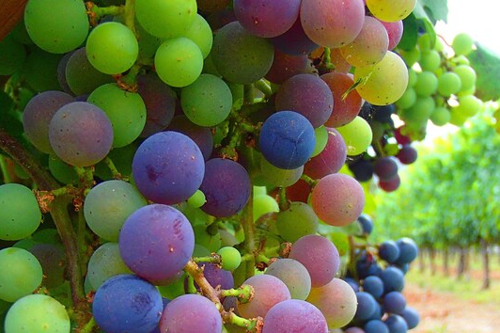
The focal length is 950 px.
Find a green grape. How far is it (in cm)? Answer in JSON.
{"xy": [37, 325], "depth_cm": 17.7}
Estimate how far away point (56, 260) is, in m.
0.220
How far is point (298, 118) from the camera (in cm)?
21.3
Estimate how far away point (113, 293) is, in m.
0.181
